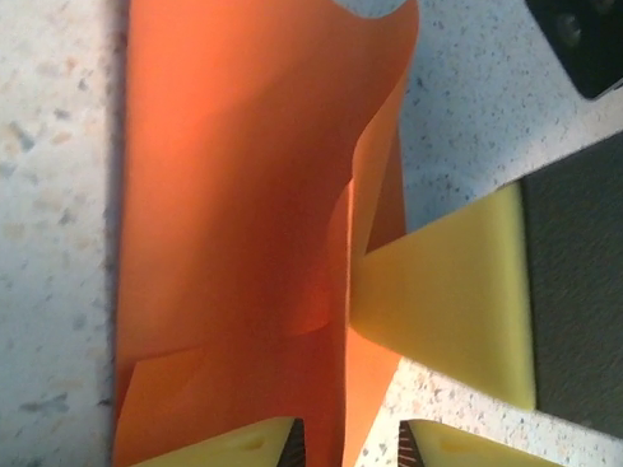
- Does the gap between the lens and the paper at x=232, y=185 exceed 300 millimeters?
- no
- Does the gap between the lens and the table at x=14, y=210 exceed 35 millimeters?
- yes
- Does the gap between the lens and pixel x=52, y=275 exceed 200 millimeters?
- no
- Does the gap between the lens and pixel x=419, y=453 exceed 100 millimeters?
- no
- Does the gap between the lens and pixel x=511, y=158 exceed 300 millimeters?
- no
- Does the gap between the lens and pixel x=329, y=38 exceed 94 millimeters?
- yes
